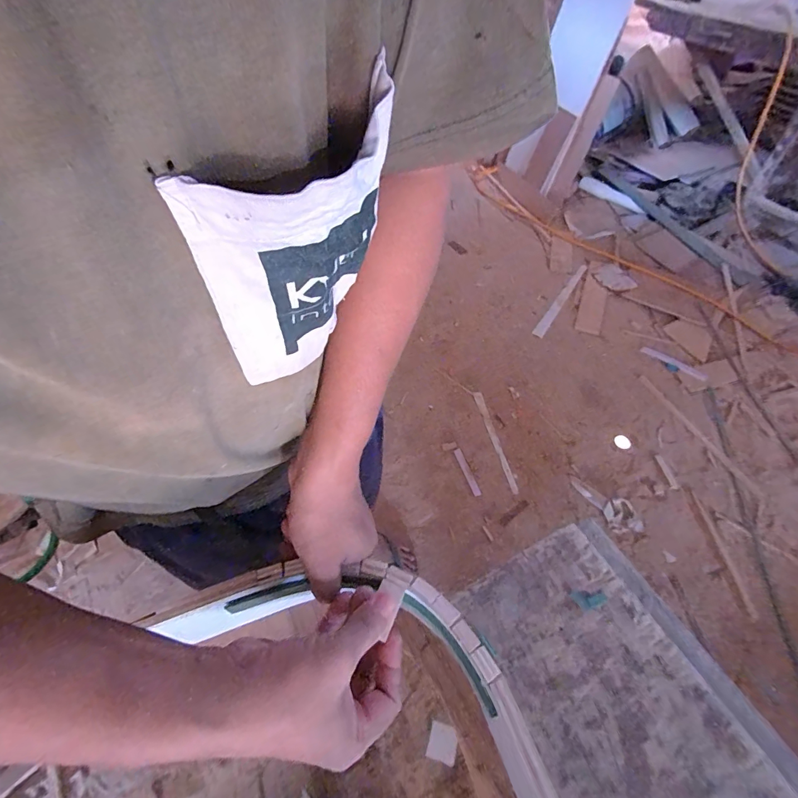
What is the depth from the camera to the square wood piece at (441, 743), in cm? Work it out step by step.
Edges: (447, 724), (439, 762)
Physical size across the line of sight ≈ 3.3 cm
Size in the image = √((447 - 439)² + (762 - 724)²) = 39 px
Focal length ≈ 410 px
Distance from the camera = focal length × physical size / size in the image = 410 × 3.3 / 39 = 34.7 cm
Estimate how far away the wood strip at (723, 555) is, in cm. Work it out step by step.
Edges: (691, 490), (757, 619)
Physical size across the line of sight ≈ 42.8 cm
Size in the image = √((757 - 691)² + (619 - 490)²) = 145 px
Distance from the camera = focal length × physical size / size in the image = 410 × 42.8 / 145 = 121.0 cm
